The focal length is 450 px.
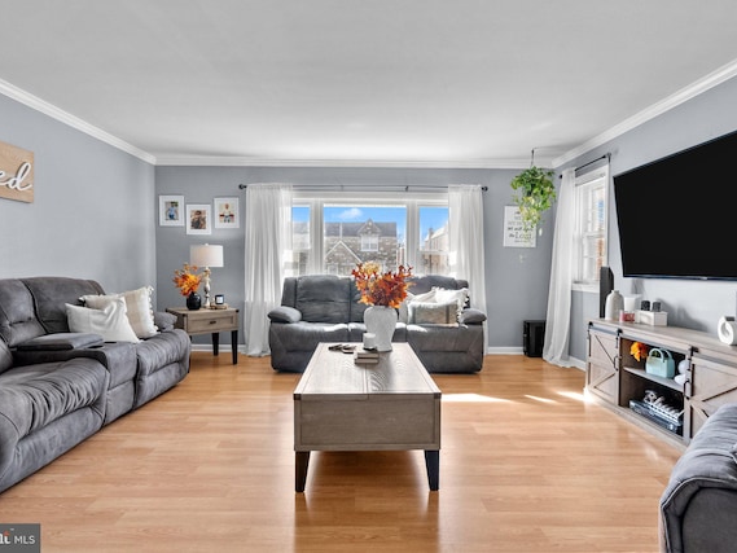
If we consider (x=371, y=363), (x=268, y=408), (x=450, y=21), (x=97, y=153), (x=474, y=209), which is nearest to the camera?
(x=450, y=21)

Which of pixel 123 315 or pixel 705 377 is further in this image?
pixel 123 315

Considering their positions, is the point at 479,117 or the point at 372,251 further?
the point at 372,251

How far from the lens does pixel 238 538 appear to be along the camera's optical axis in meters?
1.83

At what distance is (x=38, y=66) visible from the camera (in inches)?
117

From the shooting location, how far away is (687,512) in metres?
1.39

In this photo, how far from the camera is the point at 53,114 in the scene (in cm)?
383

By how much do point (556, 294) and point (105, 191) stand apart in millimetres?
4986

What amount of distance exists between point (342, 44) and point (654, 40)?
179cm

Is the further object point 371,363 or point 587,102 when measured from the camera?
point 587,102

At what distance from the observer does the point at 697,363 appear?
8.76 ft

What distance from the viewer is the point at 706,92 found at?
3.16 metres

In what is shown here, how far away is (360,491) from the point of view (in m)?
2.21

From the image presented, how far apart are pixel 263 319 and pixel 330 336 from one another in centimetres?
124

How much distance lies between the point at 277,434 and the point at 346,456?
22.7 inches

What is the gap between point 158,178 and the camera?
5602 millimetres

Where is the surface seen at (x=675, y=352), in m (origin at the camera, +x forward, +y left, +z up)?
(3.20, -2.17, -0.54)

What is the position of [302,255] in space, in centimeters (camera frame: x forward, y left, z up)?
(574, 85, 26)

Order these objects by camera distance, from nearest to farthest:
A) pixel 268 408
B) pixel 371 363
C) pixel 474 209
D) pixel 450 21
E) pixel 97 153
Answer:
pixel 450 21 → pixel 371 363 → pixel 268 408 → pixel 97 153 → pixel 474 209

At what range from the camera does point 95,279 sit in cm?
449

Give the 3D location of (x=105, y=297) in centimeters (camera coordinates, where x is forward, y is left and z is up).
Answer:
(375, 220, -17)

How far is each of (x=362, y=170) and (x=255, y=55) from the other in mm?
2943

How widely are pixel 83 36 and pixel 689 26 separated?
3365 millimetres
